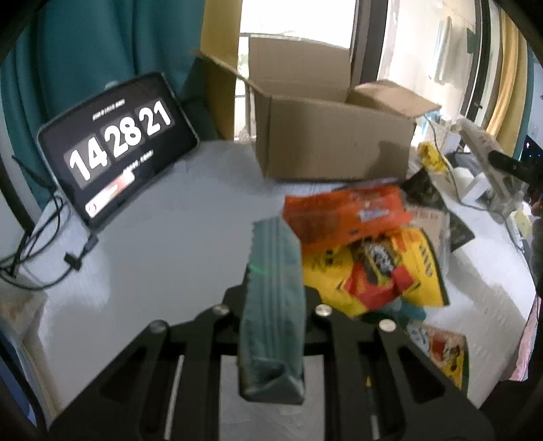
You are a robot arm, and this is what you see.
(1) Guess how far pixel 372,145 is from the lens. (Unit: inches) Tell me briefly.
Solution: It's about 10.9 in away.
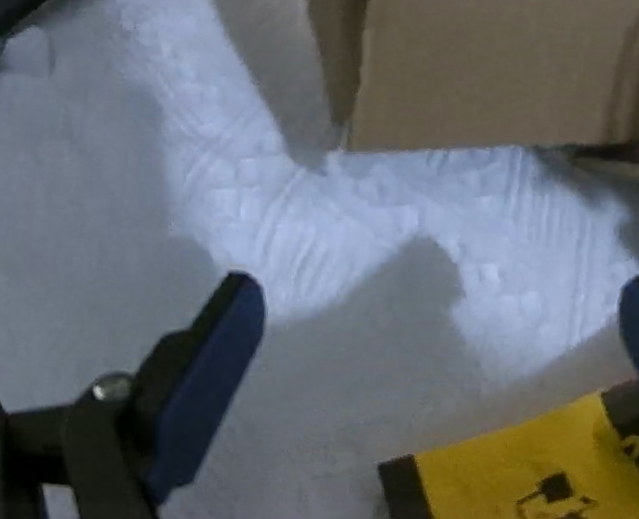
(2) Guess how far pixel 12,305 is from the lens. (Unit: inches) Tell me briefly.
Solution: It's about 5.9 in away.
